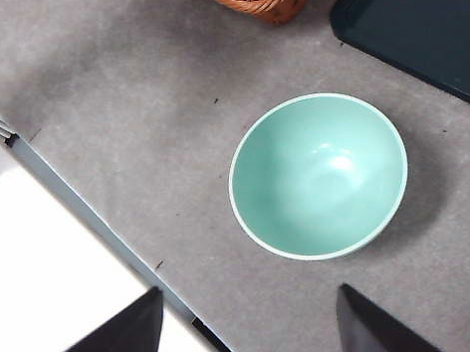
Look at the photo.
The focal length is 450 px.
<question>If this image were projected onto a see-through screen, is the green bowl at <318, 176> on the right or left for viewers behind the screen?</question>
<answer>left</answer>
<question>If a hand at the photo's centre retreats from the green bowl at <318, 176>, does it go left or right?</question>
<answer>left</answer>
